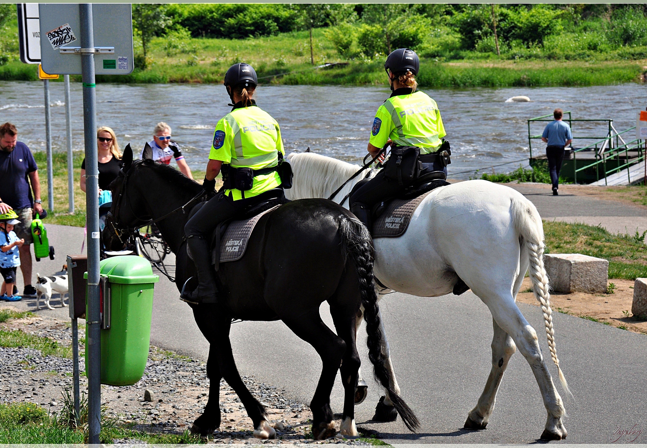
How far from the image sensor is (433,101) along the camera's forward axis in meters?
10.5

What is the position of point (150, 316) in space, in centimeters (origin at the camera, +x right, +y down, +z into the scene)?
(-115, 62, 905)

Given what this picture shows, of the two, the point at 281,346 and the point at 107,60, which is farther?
the point at 281,346

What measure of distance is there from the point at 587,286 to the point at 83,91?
1053cm

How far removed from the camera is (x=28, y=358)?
40.1ft

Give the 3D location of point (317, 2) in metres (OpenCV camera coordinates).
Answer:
(-0.31, -11.69, 71.75)

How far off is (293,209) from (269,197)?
2.21 ft

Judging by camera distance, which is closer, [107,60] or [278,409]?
[107,60]

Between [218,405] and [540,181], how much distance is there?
31.9m

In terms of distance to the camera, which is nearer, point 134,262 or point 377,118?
point 134,262

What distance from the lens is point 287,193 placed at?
1251cm

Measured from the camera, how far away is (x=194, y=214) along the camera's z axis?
31.5 feet

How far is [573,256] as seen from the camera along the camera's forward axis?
56.9 ft

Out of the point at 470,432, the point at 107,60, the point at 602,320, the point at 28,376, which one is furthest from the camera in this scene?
the point at 602,320

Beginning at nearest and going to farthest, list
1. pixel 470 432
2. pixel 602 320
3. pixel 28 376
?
pixel 470 432, pixel 28 376, pixel 602 320

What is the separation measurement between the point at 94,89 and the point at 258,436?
263cm

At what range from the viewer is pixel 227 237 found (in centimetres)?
921

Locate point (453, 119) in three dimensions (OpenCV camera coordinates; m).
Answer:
(6.71, -5.42, 70.37)

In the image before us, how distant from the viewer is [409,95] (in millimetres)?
10602

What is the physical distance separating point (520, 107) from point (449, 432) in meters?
68.7

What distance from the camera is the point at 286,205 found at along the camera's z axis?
354 inches

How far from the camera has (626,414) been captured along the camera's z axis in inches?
384

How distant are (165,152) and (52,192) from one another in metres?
10.4
